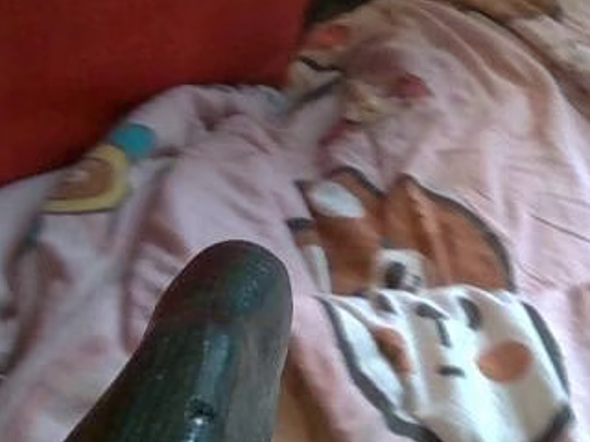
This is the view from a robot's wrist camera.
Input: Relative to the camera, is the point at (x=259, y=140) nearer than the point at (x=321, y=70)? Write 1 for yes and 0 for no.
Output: 1
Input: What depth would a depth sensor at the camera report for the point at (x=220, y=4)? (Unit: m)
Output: 0.548m
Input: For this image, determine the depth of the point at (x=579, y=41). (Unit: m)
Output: 0.745m
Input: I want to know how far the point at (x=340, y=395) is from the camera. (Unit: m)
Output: 0.359m
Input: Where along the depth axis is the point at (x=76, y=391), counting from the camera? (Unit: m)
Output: 0.357m
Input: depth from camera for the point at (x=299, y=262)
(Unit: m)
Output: 0.485m
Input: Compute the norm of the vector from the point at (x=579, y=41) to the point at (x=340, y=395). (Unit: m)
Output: 0.546m
